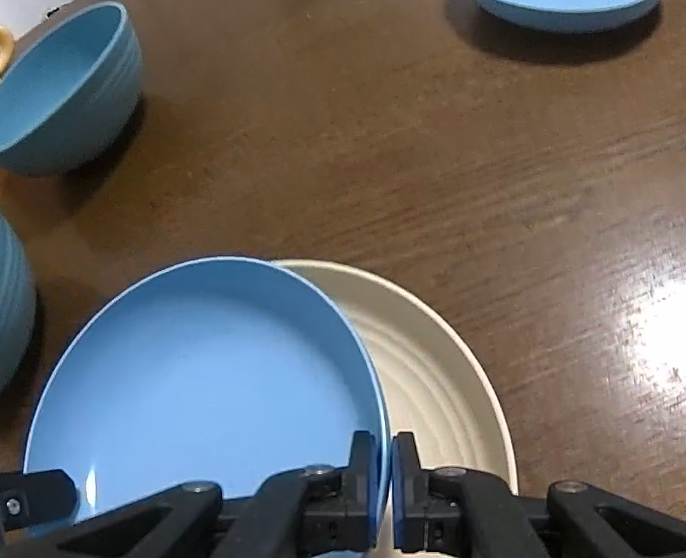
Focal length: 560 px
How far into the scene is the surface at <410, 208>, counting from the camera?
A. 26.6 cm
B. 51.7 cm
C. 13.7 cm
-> A
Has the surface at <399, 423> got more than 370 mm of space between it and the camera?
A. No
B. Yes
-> A
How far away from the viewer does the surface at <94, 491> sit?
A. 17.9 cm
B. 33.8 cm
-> A
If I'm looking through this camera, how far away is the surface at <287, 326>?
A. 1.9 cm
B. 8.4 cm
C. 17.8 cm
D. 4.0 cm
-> C
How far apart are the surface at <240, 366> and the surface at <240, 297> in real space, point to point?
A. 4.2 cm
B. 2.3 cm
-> B
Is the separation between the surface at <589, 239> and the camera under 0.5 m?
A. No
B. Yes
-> B
